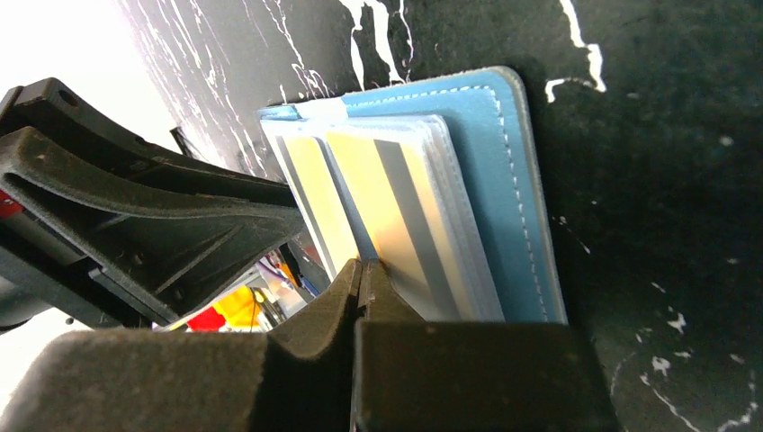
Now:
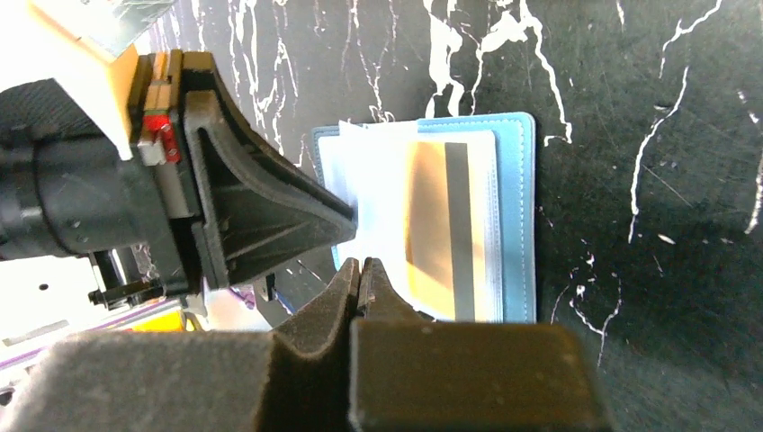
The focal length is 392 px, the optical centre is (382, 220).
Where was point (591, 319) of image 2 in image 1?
[688, 412]
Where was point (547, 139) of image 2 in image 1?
[551, 87]
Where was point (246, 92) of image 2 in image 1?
[195, 66]
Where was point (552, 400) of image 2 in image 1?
on the gripper
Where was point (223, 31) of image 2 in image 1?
[151, 0]
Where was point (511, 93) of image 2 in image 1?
[462, 4]
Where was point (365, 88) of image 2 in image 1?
[278, 38]
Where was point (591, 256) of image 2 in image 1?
[678, 315]
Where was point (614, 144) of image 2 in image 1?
[721, 83]
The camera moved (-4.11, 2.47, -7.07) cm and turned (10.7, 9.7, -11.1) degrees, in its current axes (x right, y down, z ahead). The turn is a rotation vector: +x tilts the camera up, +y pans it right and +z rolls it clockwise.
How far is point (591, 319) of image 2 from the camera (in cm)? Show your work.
In image 1: (688, 412)
Lens distortion: small
Corrected for the turn = (688, 412) rotated by (-10.7, -9.7, 11.1) degrees = (575, 538)
Parallax in y = 538 - 319 = 219 px
Pixels from centre = 538 - 220 = 318 px
Depth = (focal length * move down - pixels from centre * move ahead) / parallax = (392 * 2.47 - 318 * (-7.07)) / 219 = (968.24 - (-2248.26)) / 219 = 3216.5 / 219 = 14.7 cm
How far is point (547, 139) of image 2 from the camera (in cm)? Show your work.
In image 1: (551, 87)
Lens distortion: small
Corrected for the turn = (551, 87) rotated by (-10.7, -9.7, 11.1) degrees = (486, 195)
Parallax in x = 486 - 547 = -61 px
Pixels from centre = 486 - 382 = 104 px
Depth = (focal length * move right - pixels from centre * move ahead) / parallax = (392 * (-4.11) - 104 * (-7.07)) / (-61) = (-1611.12 - (-735.28)) / (-61) = -875.84 / (-61) = 14.4 cm
